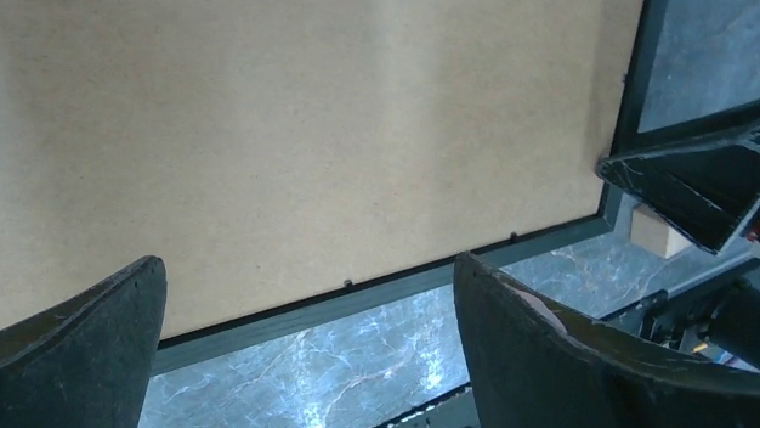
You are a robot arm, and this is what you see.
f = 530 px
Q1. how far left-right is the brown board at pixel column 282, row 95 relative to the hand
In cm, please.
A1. left by 1.1 centimetres

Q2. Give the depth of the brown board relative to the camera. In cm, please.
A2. ~23.1 centimetres

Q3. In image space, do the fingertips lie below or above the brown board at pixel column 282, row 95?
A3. below

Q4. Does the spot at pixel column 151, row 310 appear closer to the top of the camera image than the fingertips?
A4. no

